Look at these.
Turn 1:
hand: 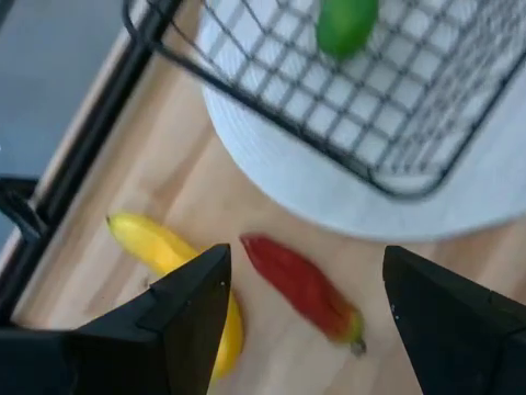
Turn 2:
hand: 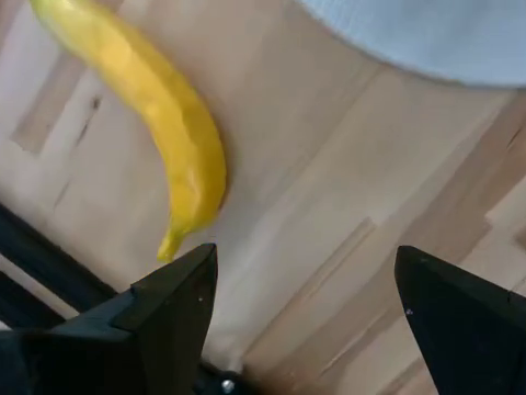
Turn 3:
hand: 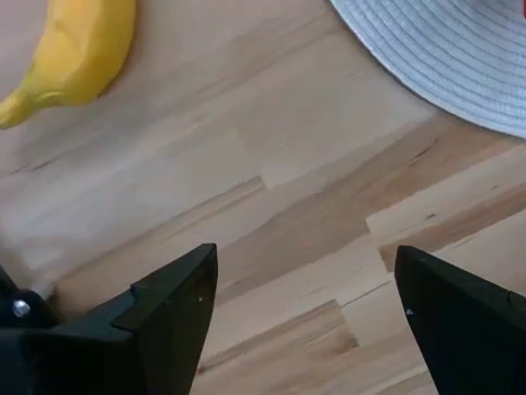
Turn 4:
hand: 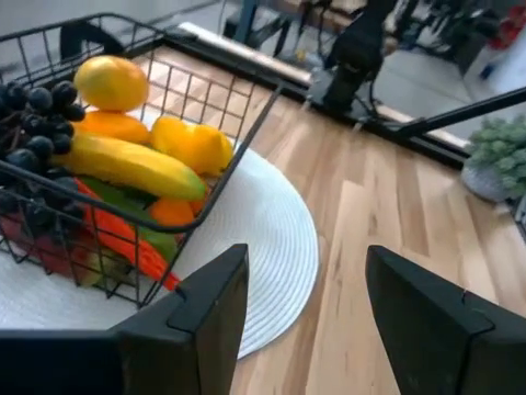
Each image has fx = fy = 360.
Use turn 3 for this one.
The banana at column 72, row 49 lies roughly 15.4 cm from the fingertips.
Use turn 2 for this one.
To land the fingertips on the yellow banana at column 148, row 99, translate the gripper 8.8 cm to the left, 4.0 cm up and 11.6 cm forward.
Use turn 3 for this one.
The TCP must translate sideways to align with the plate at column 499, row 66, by 12.1 cm to the right.
